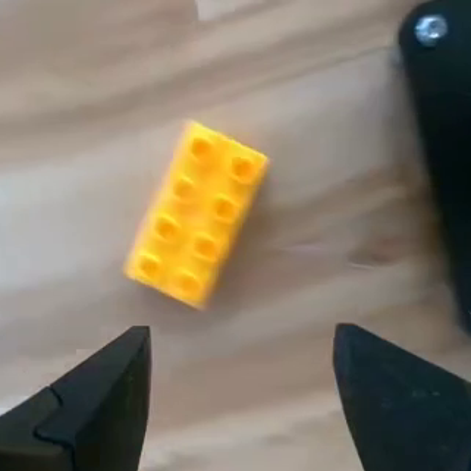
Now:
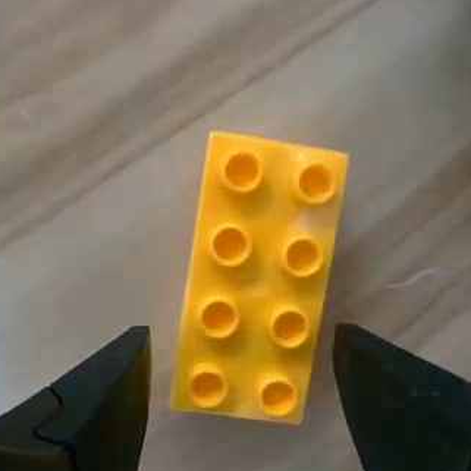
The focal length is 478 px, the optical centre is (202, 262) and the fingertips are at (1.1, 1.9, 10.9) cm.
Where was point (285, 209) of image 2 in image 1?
[221, 179]
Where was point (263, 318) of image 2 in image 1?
[192, 238]
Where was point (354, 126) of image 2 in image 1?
[288, 142]
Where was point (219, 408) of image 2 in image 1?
[153, 282]
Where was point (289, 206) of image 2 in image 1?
[224, 178]
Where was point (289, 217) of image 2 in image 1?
[223, 185]
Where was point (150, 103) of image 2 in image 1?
[165, 93]
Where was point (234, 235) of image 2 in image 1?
[187, 186]
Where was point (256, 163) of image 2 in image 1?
[209, 147]
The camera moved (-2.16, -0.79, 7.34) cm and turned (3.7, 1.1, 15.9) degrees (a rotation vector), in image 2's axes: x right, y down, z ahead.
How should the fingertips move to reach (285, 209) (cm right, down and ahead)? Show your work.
Match in image 1: (221, 179)
Lens distortion: small
With the camera's turn undone = (221, 179) rotated by (-3.7, -1.1, -15.9) degrees = (193, 209)
Shift in x = 193 - 285 = -92 px
Pixels from centre = 193 - 202 = -9 px
Depth = (focal length * move right - pixels from centre * move ahead) / shift = (478 * (-2.16) - (-9) * 7.34) / (-92) = (-1032.48 - (-66.06)) / (-92) = -966.42 / (-92) = 10.5 cm
Right of the camera = (x - centre x) * depth / focal length = (285 - 202) * 10.5 / 478 = 1.8 cm
Down from the camera = (y - centre y) * depth / focal length = (209 - 262) * 10.5 / 478 = -1.2 cm
Offset = (right, down, depth) - fingertips = (1.8, -1.2, 10.5) - (1.1, 1.9, 10.9) = (0.7, -3.1, -0.4) cm
Between the fingers? no
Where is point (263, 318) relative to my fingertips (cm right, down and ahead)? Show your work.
Match in image 1: (192, 238)
Lens distortion: small
With the camera's turn undone = (192, 238) rotated by (-3.7, -1.1, -15.9) degrees = (181, 273)
Shift in x = 181 - 263 = -82 px
Pixels from centre = 181 - 202 = -21 px
Depth = (focal length * move right - pixels from centre * move ahead) / shift = (478 * (-2.16) - (-21) * 7.34) / (-82) = (-1032.48 - (-154.14)) / (-82) = -878.34 / (-82) = 10.7 cm
Right of the camera = (x - centre x) * depth / focal length = (263 - 202) * 10.7 / 478 = 1.4 cm
Down from the camera = (y - centre y) * depth / focal length = (318 - 262) * 10.7 / 478 = 1.3 cm
Offset = (right, down, depth) - fingertips = (1.4, 1.3, 10.7) - (1.1, 1.9, 10.9) = (0.3, -0.6, -0.2) cm
Between the fingers? yes
